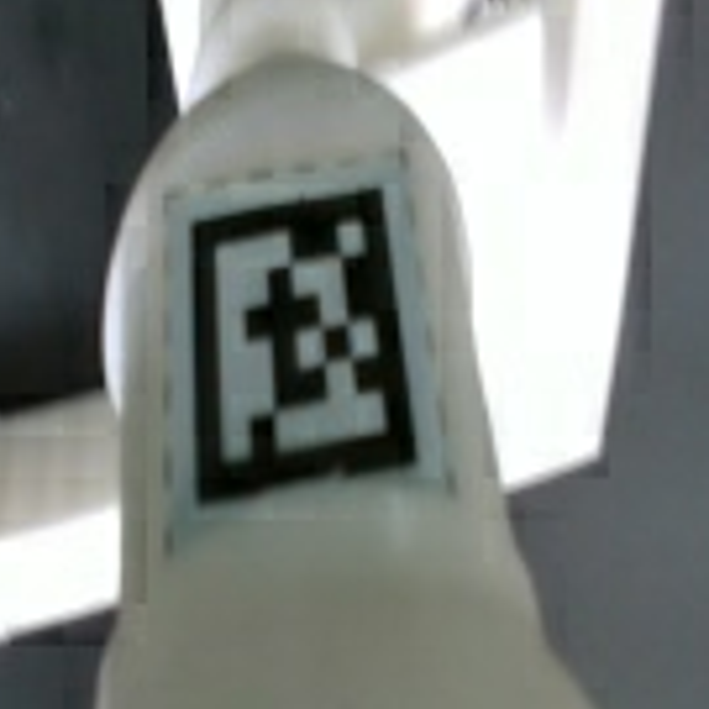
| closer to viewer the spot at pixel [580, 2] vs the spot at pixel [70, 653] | spot at pixel [580, 2] |
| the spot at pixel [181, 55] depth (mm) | 193 |
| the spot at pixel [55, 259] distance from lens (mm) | 219 |
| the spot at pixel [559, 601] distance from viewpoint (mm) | 310 |
